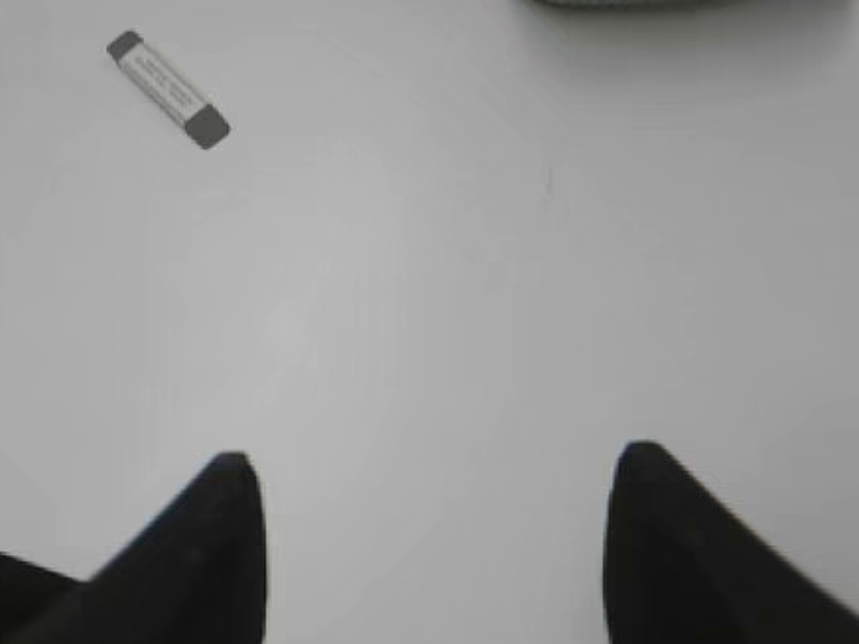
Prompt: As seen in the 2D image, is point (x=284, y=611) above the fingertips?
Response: no

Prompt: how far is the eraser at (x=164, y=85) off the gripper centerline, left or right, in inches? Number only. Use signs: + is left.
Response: 4.4

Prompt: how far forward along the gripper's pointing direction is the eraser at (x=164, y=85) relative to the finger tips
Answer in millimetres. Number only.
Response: 322

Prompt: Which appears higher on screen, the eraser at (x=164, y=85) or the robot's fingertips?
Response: the eraser at (x=164, y=85)

